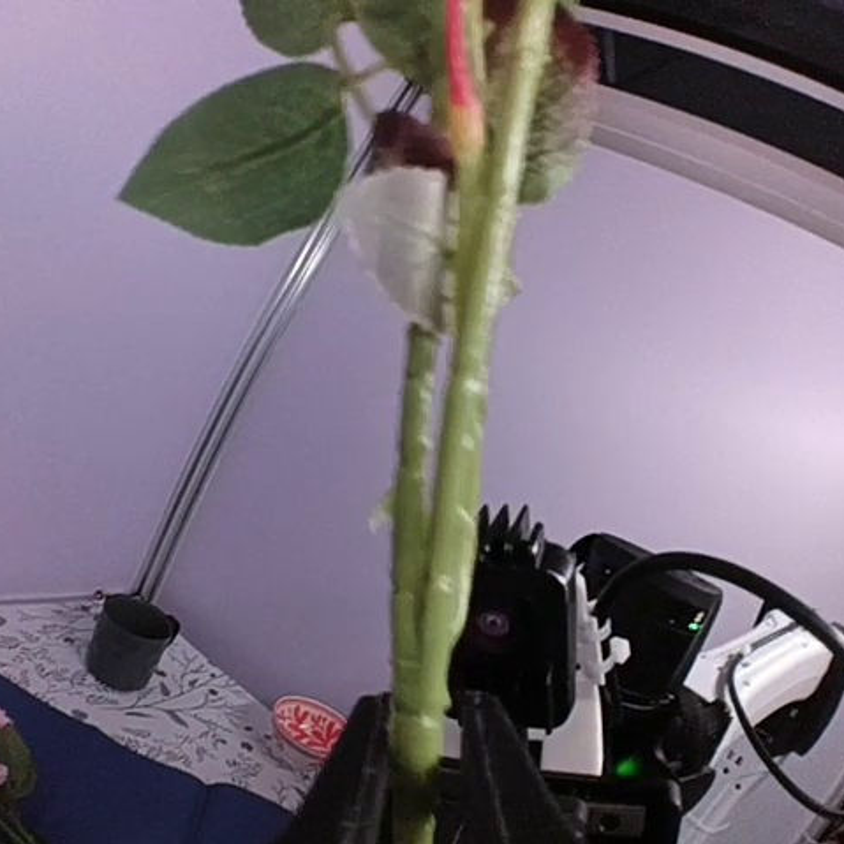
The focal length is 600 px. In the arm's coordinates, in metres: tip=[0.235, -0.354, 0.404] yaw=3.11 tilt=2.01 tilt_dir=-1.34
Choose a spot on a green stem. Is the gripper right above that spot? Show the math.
Green stem: at (414, 735)
Going straight down, the gripper lands: below the picture
Offset right in the picture ~ -0.004 m
Offset up in the picture ~ -0.016 m, ignoring height (the point only appears above the landing spot because of the viewpoint)
Picture right, in the arm's axes = (cos(yaw), sin(yaw)) = (cos(3.11), sin(3.11)) = (-1.000, 0.032)
Picture up, in the arm's axes = (-sin(yaw), cos(yaw)) = (-0.032, -1.000)
Move = offset right * picture right + offset up * picture up = -0.004 * (-1.000, 0.032) + (-0.016) * (-0.032, -1.000) = (0.005, 0.016) m
Target = tip + move = (0.235, -0.354) + (0.005, 0.016) = (0.240, -0.338) m
Length of the move = sqrt(0.005**2 + 0.016**2) = 0.017 m
Lined up (within 0.02 m)? 0.017 < 0.02, so yes
